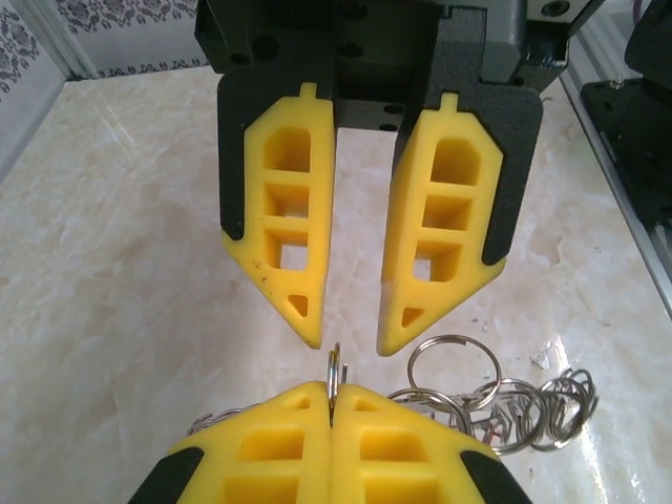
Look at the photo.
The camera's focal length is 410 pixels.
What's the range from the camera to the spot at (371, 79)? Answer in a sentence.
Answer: Along the camera's viewing axis, the spot at (371, 79) is 4.8 in out.
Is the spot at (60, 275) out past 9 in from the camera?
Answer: yes
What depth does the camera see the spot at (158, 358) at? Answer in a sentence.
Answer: The depth at the spot at (158, 358) is 14.1 in.
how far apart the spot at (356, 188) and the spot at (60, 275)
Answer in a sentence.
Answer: The Euclidean distance from the spot at (356, 188) to the spot at (60, 275) measures 12.7 in.
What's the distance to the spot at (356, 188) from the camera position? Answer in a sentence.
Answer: Relative to the camera, the spot at (356, 188) sits at a depth of 17.1 in.
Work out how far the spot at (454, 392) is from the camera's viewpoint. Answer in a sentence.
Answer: The spot at (454, 392) appears at a camera distance of 12.1 in.
